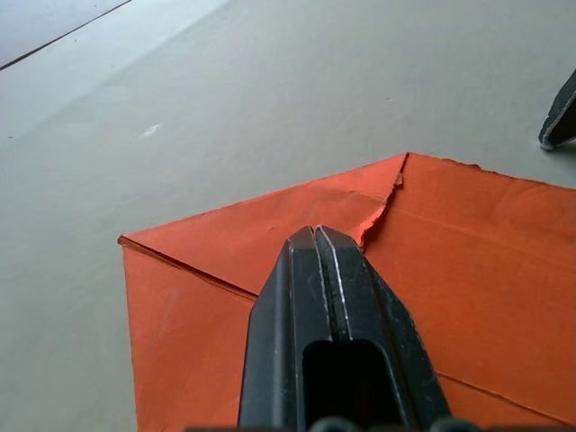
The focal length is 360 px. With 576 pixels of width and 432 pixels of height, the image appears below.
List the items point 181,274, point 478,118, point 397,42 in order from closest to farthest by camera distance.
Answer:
point 181,274
point 478,118
point 397,42

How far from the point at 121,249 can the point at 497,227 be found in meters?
0.12

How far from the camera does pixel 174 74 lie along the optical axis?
0.540 feet

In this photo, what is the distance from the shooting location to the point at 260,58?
171 millimetres

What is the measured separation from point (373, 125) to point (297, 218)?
0.05 metres

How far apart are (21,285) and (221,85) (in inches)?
4.23

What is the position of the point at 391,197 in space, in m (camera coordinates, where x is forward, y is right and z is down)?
(0.115, 0.034, -0.005)

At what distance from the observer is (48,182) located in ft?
0.42

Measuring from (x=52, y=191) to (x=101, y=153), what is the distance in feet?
0.07

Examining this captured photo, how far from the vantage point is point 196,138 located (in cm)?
13.6

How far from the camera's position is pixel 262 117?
0.14m

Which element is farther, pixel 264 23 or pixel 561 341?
pixel 264 23

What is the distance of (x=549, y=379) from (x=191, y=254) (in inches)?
3.82

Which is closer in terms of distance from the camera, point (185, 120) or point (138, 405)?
point (138, 405)

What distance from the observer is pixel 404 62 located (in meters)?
0.17

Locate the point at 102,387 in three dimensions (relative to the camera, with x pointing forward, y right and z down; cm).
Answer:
(8.4, -4.5, 4.2)

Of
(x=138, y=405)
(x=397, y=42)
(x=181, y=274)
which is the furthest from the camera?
(x=397, y=42)

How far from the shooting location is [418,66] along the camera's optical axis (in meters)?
0.17

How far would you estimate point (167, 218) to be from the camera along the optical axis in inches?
4.49

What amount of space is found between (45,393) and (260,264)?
6.1cm

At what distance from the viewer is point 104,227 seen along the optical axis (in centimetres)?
11.4

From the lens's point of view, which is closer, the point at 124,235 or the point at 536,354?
the point at 536,354

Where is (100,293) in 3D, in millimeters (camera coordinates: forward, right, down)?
(100, -53, 23)
